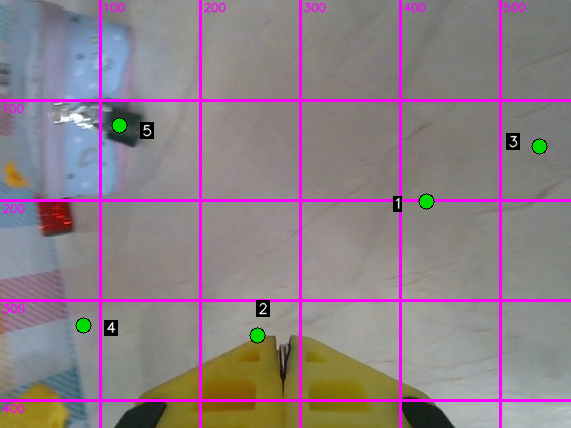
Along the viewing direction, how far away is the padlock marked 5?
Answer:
34.1cm
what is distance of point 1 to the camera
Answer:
17.3cm
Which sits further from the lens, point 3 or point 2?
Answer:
point 2
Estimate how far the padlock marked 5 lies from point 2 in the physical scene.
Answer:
22.6cm
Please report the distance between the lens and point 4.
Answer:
53.9cm
